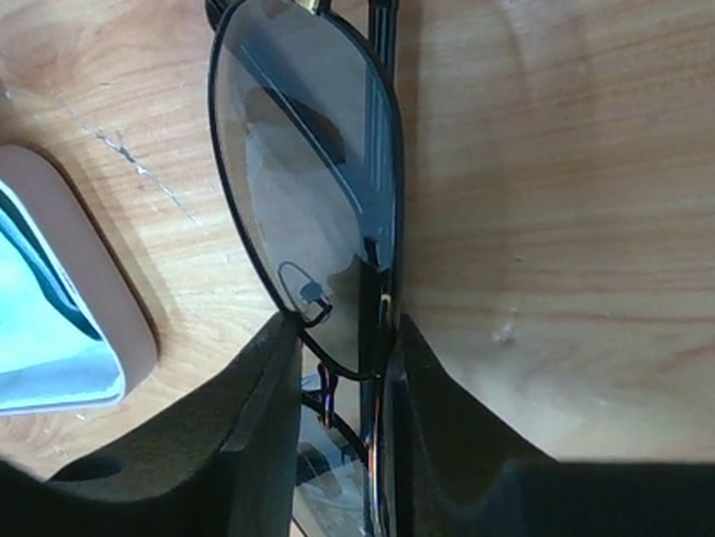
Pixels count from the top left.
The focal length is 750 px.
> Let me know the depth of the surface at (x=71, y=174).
about 17.7 centimeters
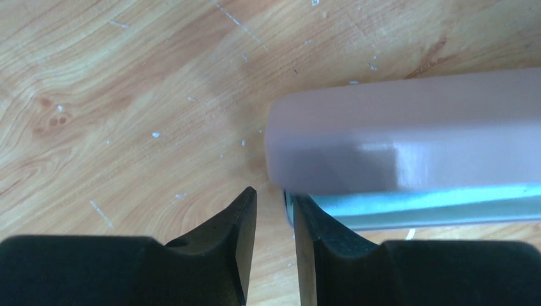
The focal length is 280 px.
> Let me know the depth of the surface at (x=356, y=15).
about 12.1 centimeters
